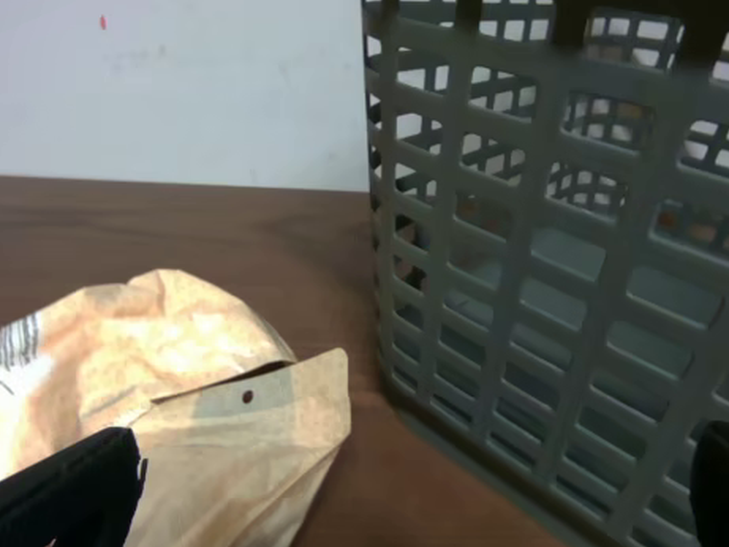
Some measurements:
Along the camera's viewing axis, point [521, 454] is 27 cm out.
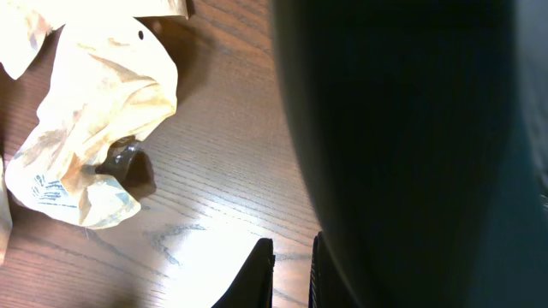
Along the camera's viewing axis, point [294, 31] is 28 cm out.
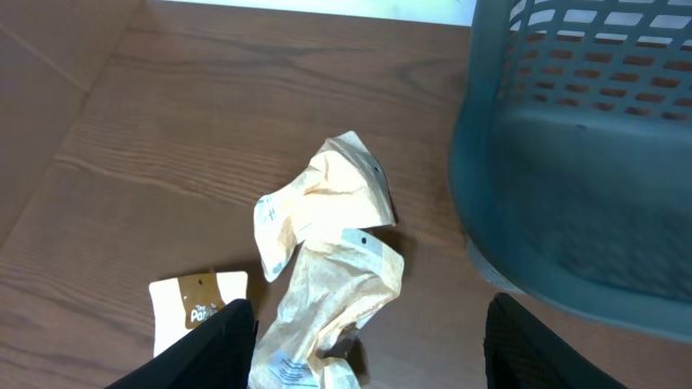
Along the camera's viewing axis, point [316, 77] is 54 cm out.
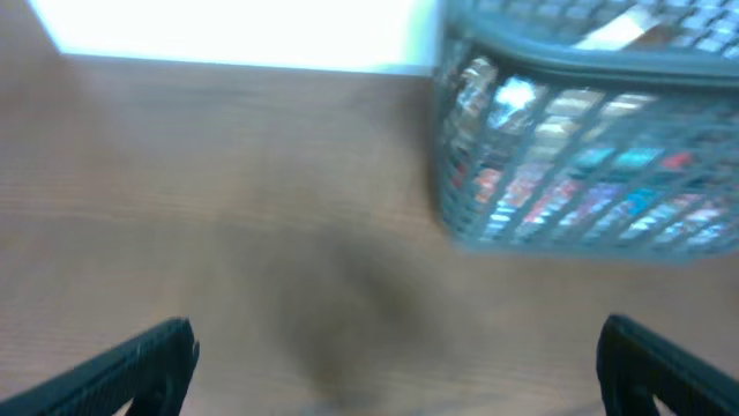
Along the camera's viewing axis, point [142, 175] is 49 cm out.
